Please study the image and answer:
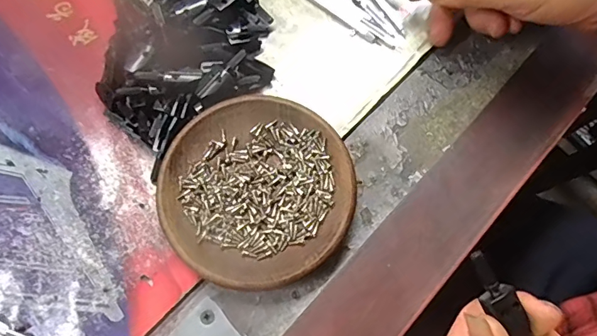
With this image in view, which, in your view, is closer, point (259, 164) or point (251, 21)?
point (259, 164)

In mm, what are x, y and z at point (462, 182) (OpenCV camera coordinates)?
(103, 9, 287)

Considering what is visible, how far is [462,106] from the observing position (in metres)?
0.30

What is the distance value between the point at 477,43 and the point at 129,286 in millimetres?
278

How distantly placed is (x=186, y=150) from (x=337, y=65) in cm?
11.7

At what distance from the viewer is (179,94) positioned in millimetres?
291

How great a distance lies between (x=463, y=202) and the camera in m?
0.28

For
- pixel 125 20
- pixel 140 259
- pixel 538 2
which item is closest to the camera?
pixel 538 2

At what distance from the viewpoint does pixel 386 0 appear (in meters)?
0.32

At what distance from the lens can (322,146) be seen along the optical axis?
0.924ft

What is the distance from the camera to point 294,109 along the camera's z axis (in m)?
0.29

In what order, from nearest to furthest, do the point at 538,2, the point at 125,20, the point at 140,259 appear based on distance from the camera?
the point at 538,2
the point at 140,259
the point at 125,20

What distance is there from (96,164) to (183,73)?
3.15 inches

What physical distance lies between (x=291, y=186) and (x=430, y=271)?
97 mm

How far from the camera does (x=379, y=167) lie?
292 millimetres

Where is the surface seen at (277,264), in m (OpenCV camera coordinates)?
(-0.012, 0.055, 0.261)

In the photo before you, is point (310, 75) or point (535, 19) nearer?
point (535, 19)

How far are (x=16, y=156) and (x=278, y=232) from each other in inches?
6.92

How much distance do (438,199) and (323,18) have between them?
0.15 meters

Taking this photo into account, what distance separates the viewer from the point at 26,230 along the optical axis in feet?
0.92

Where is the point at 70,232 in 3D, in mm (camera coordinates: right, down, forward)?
(-138, 39, 275)

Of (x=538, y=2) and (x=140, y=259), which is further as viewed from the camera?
(x=140, y=259)

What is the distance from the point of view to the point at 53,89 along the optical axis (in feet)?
1.00
